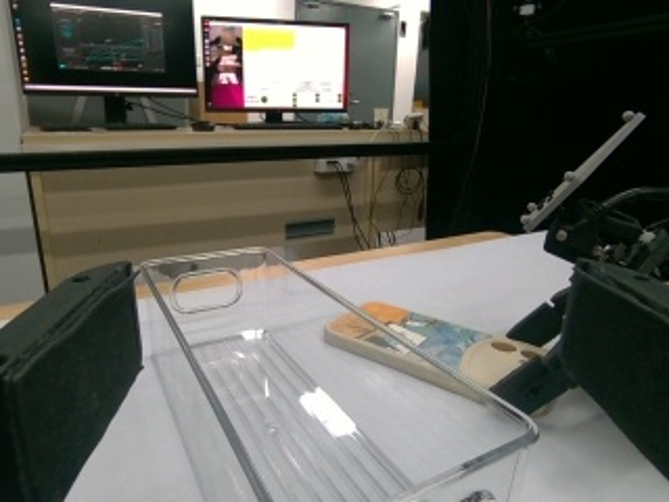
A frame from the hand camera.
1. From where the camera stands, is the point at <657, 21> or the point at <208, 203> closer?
the point at <657, 21>
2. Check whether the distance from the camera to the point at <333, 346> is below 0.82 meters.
yes
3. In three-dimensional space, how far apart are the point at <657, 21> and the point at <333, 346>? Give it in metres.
1.30 meters
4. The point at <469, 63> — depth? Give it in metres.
1.49 meters
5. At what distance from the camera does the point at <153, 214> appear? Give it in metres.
1.42 meters
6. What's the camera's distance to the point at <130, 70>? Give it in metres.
1.59 meters
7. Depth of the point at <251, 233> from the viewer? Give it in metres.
1.62 meters
